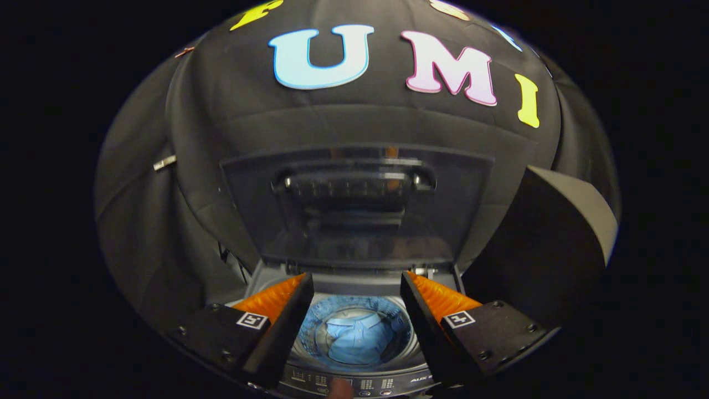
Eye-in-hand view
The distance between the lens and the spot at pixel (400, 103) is 0.441 m.
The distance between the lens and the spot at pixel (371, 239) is 0.261 m.
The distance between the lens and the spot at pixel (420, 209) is 0.227 m.
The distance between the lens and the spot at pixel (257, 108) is 0.411 m.
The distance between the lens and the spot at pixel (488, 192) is 0.614 m.
